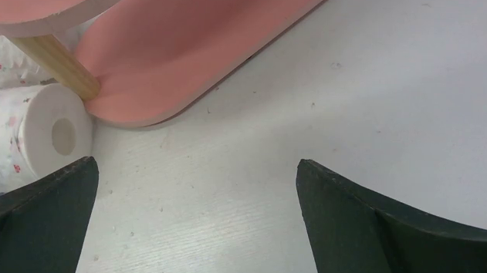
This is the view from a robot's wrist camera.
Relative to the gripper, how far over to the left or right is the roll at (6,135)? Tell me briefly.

Roughly 16.6 cm left for the roll at (6,135).

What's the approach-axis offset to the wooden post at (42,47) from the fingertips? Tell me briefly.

About 15.8 cm.

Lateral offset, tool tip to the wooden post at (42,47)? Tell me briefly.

13.8 cm left, approximately.

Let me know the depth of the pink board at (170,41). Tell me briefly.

It's roughly 38.7 cm from the lens.

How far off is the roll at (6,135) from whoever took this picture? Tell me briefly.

28.7 cm.

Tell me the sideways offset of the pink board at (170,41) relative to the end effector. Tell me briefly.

It comes to 3.4 cm left.

